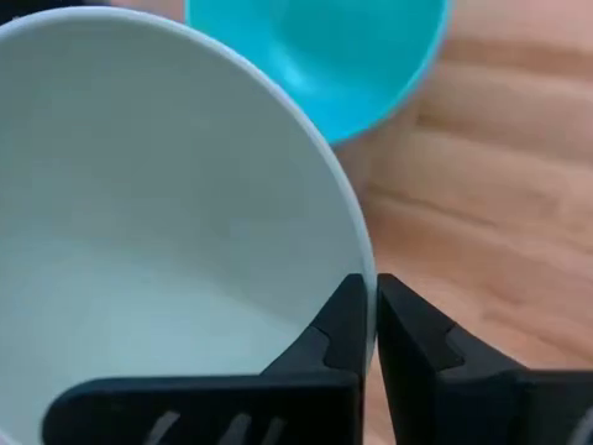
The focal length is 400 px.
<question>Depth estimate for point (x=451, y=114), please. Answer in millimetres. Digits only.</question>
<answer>243</answer>
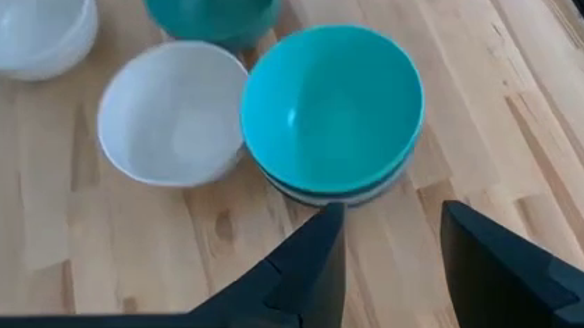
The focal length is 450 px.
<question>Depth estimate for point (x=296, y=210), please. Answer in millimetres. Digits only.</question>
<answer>480</answer>
